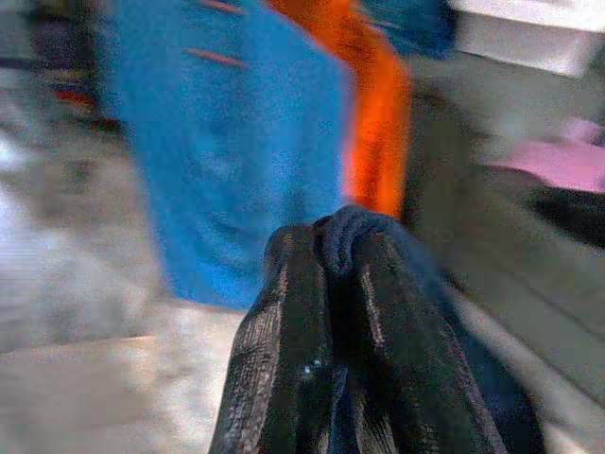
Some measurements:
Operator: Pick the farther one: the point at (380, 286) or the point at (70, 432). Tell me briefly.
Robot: The farther one is the point at (70, 432).
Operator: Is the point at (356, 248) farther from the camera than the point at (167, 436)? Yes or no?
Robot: no
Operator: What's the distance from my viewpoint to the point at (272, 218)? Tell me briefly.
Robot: Roughly 749mm.
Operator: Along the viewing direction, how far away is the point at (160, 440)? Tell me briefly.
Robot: I'd say 802mm.
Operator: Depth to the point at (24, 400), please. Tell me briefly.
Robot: The depth is 837mm.
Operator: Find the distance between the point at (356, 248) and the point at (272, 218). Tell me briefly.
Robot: I'd say 673mm.
